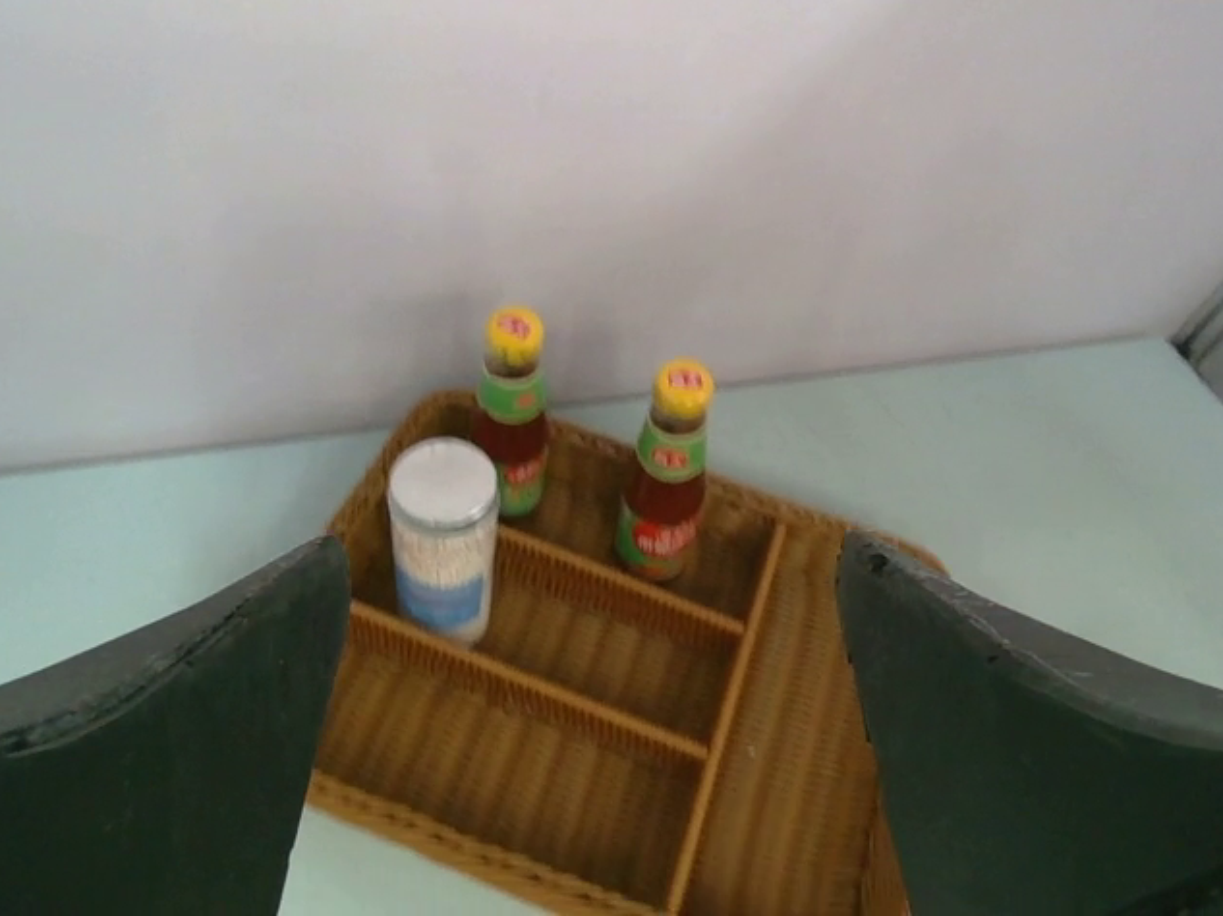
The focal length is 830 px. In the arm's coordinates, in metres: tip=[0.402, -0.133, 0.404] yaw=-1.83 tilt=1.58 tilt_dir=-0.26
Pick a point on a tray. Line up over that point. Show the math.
Tray: pixel (590, 656)
Where the gripper would land: below the picture
Error right in the picture ~ 0.033 m
Error up in the picture ~ 0.169 m
Picture right, in the arm's axes = (cos(yaw), sin(yaw)) = (cos(-1.83), sin(-1.83)) = (-0.256, -0.967)
Picture up, in the arm's axes = (-sin(yaw), cos(yaw)) = (0.967, -0.256)
Move = error right * picture right + error up * picture up = 0.033 * (-0.256, -0.967) + 0.169 * (0.967, -0.256) = (0.155, -0.075) m
Goal = tip + move = (0.402, -0.133) + (0.155, -0.075) = (0.557, -0.208) m
Distance to move = sqrt(0.155**2 + (-0.075)**2) = 0.172 m
Lined up to begin with (within 0.02 m)? 0.172 >= 0.02, so no
